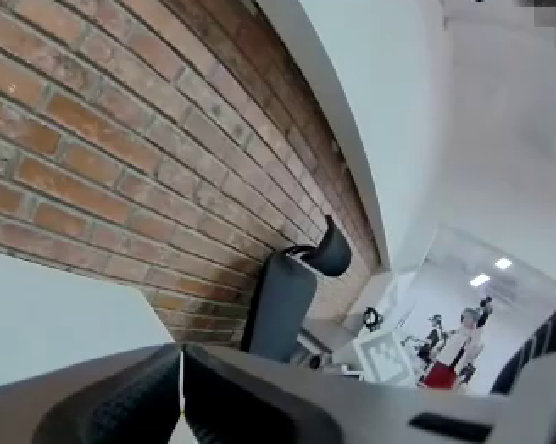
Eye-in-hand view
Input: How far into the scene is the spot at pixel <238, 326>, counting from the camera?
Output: It's about 1022mm away.
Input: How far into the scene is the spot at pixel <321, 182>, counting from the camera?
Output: It's about 1039mm away.
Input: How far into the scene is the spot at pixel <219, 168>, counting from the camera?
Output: It's about 605mm away.
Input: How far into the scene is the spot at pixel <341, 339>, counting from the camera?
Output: It's about 1614mm away.
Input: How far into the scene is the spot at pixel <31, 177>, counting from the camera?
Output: It's about 279mm away.
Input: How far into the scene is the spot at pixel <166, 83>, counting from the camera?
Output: It's about 418mm away.
